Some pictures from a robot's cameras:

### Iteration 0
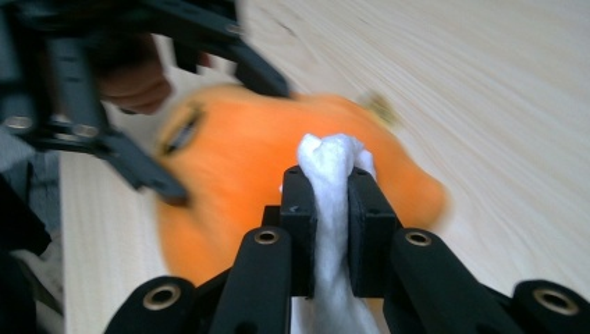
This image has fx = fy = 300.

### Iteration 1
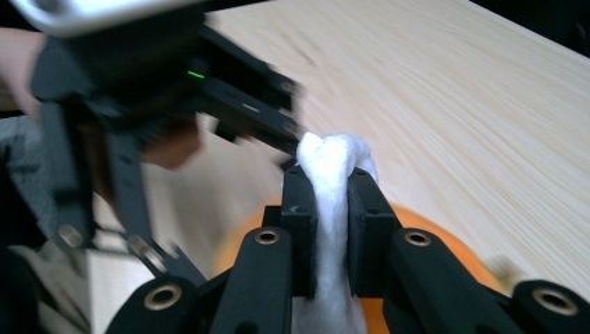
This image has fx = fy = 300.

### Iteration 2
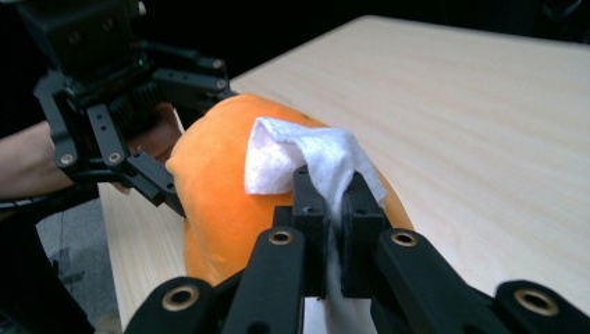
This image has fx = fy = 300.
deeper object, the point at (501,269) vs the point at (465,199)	the point at (465,199)
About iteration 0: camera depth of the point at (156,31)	15.2 cm
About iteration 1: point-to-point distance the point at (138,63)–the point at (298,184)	8.0 cm
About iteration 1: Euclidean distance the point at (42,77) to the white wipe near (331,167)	11.3 cm
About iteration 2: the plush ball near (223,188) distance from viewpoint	10.2 cm
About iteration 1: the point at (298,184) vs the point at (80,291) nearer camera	the point at (298,184)
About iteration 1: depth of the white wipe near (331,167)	9.2 cm
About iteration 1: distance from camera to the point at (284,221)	7.5 cm
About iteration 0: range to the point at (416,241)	6.7 cm
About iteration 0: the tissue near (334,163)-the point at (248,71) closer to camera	the tissue near (334,163)
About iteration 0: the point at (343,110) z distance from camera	11.8 cm
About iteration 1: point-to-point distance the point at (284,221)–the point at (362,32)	42.1 cm
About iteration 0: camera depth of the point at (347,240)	8.3 cm
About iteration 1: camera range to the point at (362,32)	42.9 cm
